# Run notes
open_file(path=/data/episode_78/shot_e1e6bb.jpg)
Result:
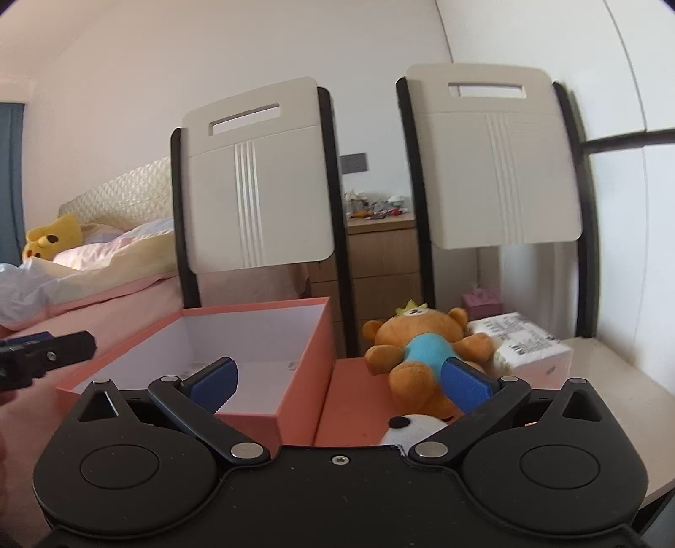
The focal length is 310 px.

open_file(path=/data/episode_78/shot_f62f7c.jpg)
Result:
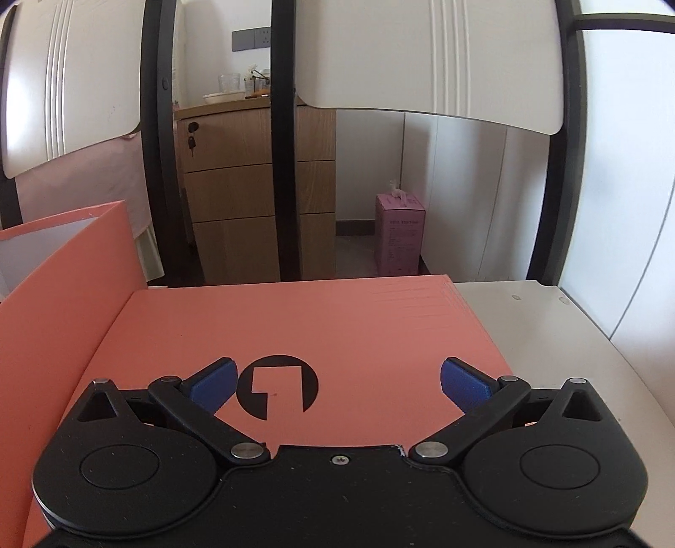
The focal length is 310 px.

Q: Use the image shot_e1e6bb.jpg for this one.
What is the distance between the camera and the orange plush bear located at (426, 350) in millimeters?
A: 325 mm
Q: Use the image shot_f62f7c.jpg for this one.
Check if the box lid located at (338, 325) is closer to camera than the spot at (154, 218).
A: Yes
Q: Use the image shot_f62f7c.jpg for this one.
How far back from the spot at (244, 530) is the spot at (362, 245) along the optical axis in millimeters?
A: 1194 mm
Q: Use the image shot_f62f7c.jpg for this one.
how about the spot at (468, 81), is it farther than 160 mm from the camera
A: Yes
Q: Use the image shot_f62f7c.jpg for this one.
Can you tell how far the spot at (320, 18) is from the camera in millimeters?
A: 204 mm
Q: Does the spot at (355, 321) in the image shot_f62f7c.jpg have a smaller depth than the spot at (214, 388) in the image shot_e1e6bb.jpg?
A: No
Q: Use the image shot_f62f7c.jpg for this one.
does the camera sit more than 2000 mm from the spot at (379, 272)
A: No
